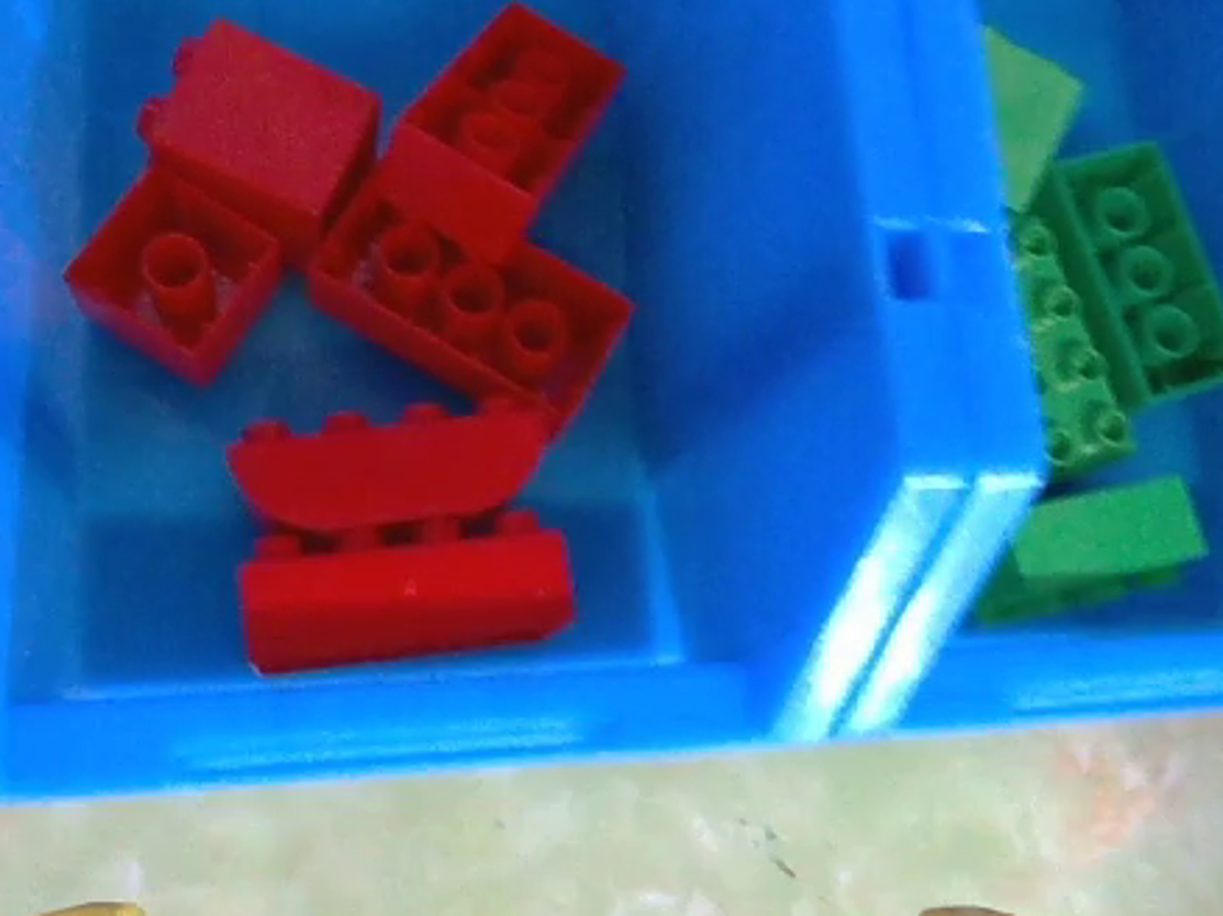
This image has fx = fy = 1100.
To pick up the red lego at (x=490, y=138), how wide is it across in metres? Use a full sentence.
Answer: The estimated width of the red lego at (x=490, y=138) is 0.032 m.
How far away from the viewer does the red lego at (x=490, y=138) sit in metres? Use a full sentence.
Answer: The camera is separated from the red lego at (x=490, y=138) by 0.231 m.
